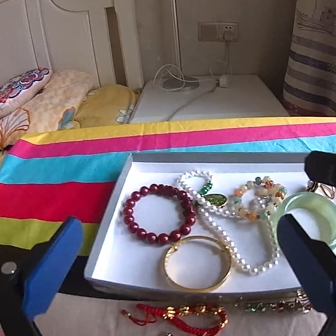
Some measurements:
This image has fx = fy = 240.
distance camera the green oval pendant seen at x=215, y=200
~24.8 cm
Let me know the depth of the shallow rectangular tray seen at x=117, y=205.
~25.1 cm
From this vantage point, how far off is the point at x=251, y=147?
~33.2 cm
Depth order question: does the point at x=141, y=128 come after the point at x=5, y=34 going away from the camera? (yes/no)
No
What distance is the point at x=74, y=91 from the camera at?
~85.4 cm
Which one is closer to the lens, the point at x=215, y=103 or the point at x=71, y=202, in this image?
The point at x=71, y=202
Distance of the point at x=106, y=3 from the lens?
~76.5 cm
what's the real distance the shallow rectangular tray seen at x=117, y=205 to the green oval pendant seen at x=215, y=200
~10.7 cm
